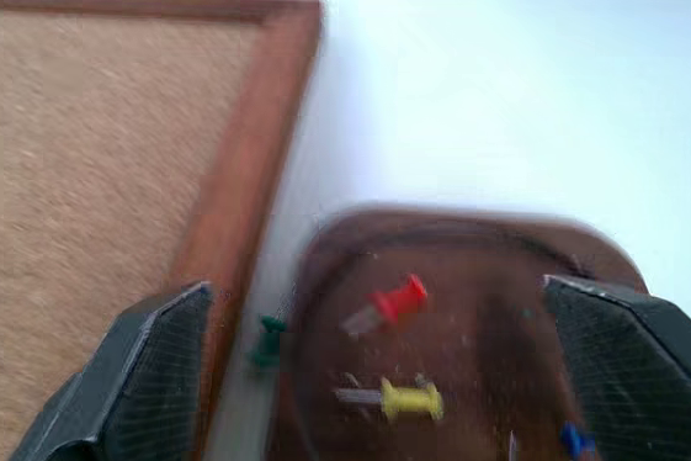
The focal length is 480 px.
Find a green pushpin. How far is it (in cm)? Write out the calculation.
Pixel: (265, 356)
Edges: (262, 366), (274, 318)
Apparent size = √((274 - 262)² + (366 - 318)²) = 49 px
Physical size ≈ 1.2 cm
Depth = focal length × physical size / apparent size = 480 × 1.2 / 49 = 11.8 cm
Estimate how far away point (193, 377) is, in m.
0.09
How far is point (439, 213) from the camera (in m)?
0.14
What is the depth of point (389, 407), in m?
0.11
